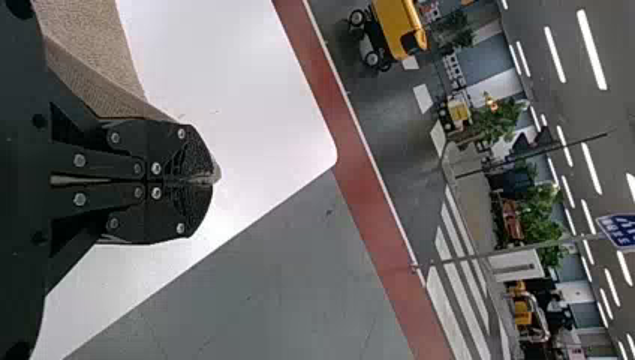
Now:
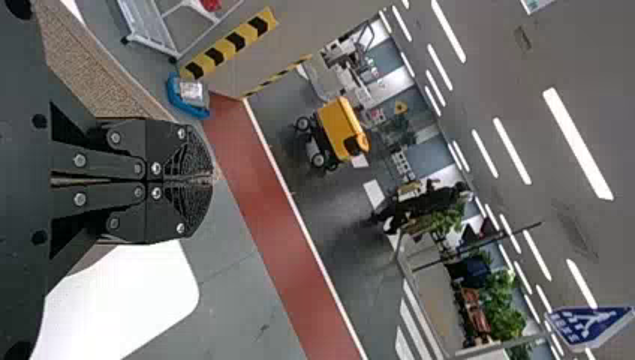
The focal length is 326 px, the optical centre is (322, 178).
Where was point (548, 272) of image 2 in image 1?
[600, 187]
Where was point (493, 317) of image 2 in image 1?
[529, 226]
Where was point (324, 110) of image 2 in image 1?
[380, 1]
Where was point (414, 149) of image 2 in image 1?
[468, 51]
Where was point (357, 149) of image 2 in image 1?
[415, 47]
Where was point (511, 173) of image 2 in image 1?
[584, 77]
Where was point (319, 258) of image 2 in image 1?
[372, 158]
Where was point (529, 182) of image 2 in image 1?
[604, 87]
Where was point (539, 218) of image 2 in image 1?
[605, 129]
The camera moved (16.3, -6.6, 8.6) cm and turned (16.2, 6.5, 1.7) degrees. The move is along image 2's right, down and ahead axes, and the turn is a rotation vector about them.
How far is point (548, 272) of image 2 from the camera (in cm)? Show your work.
Match in image 1: (600, 187)
Lens distortion: small
With the camera's turn undone = (600, 187) rotated by (-16.2, -6.5, -1.7) degrees = (553, 270)
Shift in x = 553 - 548 = 5 px, too small to triangulate
Depth by eye ≈ 742.1 cm
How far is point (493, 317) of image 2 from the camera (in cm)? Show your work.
Match in image 1: (529, 226)
Lens distortion: small
With the camera's turn undone = (529, 226) rotated by (-16.2, -6.5, -1.7) degrees = (497, 314)
Shift in x = 497 - 493 = 4 px, too small to triangulate
Depth by eye ≈ 1007.8 cm
